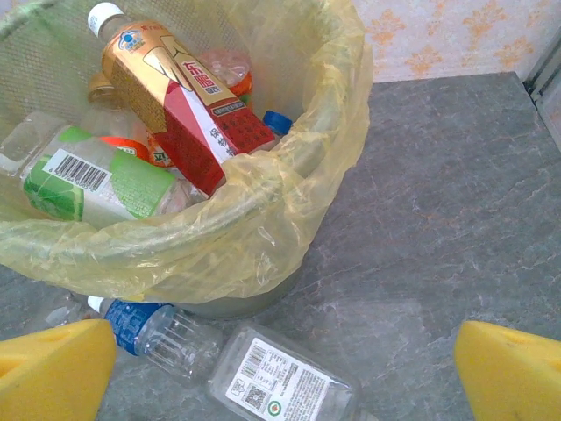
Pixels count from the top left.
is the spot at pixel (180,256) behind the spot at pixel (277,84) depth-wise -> No
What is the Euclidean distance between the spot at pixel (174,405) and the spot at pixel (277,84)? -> ~0.354 m
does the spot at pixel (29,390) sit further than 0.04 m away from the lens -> Yes
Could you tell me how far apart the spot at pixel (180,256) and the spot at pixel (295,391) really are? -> ~0.227 m
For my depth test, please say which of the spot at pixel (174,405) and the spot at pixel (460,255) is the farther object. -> The spot at pixel (460,255)
